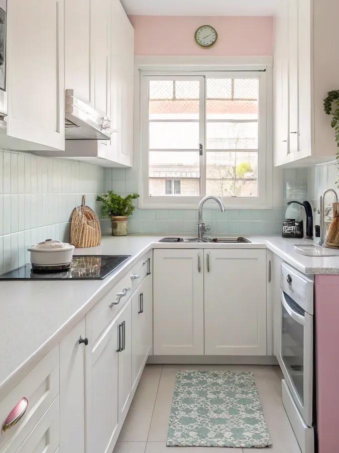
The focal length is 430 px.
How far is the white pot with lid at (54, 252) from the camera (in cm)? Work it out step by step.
Edges: (28, 250), (74, 250)
Physical span ≈ 20.3 cm
Span in pixels = 74 − 28 = 46 px
Depth = focal length × physical span / span in pixels = 430 × 20.3 / 46 = 189.8 cm
